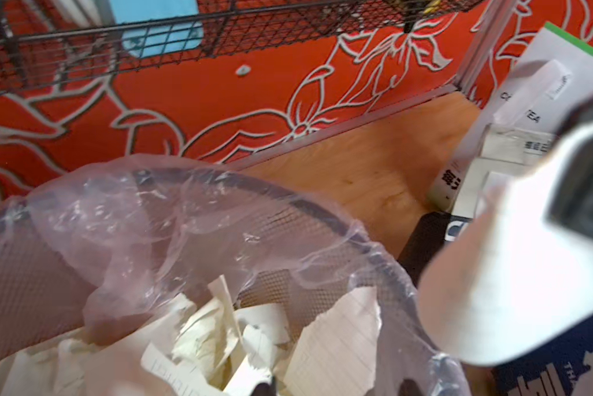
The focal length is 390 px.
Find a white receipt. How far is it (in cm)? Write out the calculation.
Position in the image: (331, 370)
Edge pixels: (307, 326), (372, 386)
Apparent span = sqrt((372 - 307)^2 + (386 - 326)^2) = 88 px
Physical span ≈ 4.6 cm
Depth = focal length * physical span / apparent span = 390 * 4.6 / 88 = 20.4 cm
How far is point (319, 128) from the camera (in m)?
0.690
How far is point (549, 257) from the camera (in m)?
0.067
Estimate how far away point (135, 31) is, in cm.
22.3
